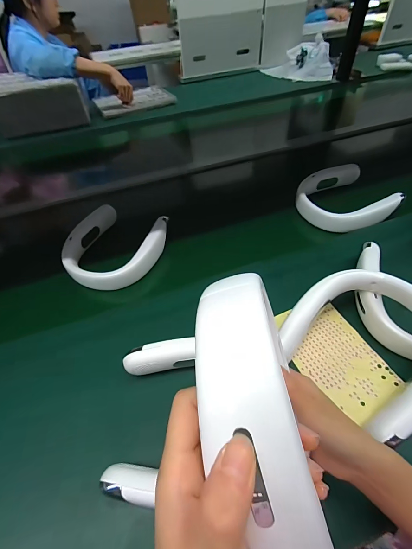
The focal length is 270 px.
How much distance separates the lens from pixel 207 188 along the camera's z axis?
1987mm

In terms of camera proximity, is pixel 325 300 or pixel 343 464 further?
pixel 325 300

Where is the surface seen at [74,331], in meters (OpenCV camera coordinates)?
(-0.235, 0.101, 0.485)

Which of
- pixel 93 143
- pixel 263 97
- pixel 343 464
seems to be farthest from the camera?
pixel 263 97

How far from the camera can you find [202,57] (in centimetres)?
133.8

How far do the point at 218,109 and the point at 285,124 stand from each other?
0.407 meters

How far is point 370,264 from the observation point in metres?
0.451

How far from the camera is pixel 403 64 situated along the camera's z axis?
1.317 meters

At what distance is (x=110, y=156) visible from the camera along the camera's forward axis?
1.361 meters

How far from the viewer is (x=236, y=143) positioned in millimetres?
1652

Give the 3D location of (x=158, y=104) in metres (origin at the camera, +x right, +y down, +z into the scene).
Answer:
(-0.206, -0.745, 1.194)

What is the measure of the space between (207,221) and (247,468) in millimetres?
2079

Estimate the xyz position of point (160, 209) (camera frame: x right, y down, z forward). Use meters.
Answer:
(-0.271, -0.387, 1.617)

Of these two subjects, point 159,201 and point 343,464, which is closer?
point 343,464

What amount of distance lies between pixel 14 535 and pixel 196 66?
67.14 inches

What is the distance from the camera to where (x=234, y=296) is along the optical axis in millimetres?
170

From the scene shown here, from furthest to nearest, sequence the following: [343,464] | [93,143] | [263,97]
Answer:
1. [263,97]
2. [93,143]
3. [343,464]

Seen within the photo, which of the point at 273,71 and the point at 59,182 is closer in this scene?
the point at 273,71

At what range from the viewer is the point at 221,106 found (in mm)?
1523

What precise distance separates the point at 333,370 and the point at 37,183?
1.676 m

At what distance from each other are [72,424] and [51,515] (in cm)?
10.6

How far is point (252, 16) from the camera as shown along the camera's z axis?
1.294 metres

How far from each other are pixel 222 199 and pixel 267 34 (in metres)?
0.956
